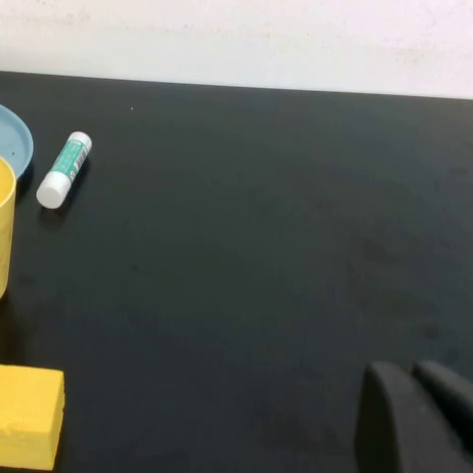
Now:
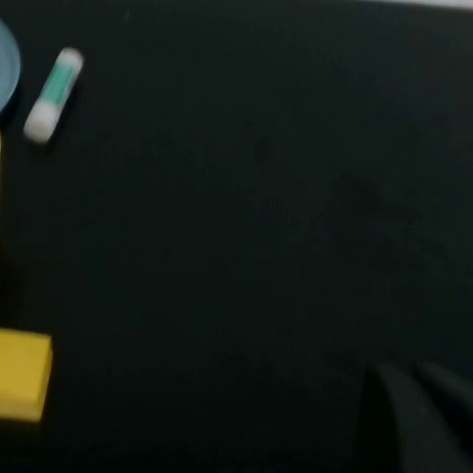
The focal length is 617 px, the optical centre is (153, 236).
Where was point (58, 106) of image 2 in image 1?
[69, 177]
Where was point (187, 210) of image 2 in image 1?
[201, 266]
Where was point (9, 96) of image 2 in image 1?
[22, 171]
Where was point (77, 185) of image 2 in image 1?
[89, 245]
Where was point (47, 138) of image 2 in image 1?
[59, 204]
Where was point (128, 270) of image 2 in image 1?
[144, 320]
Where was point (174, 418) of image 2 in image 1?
[201, 464]
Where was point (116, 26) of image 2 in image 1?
[123, 117]
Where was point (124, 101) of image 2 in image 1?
[133, 176]
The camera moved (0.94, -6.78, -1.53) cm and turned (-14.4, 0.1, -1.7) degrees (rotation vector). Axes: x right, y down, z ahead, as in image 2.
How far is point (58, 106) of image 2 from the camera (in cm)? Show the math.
In image 1: (69, 177)
Lens distortion: small
With the camera's turn undone = (69, 177) rotated by (14.4, -0.1, 1.7) degrees = (67, 10)
Disparity in y = 10 − 106 = -96 px
Pixels from centre = 10 − 236 = -226 px
Depth = (focal length × move down − pixels from centre × move ahead) / disparity = (617 × (-6.78) − (-226) × (-1.53)) / (-96) = (-4183.26 − 345.78) / (-96) = -4529.04 / (-96) = 47.2 cm
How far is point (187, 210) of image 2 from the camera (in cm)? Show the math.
In image 1: (201, 266)
Lens distortion: small
With the camera's turn undone = (201, 266) rotated by (14.4, -0.1, 1.7) degrees = (202, 111)
Disparity in y = 111 − 210 = -99 px
Pixels from centre = 111 − 236 = -125 px
Depth = (focal length × move down − pixels from centre × move ahead) / disparity = (617 × (-6.78) − (-125) × (-1.53)) / (-99) = (-4183.26 − 191.25) / (-99) = -4374.51 / (-99) = 44.2 cm
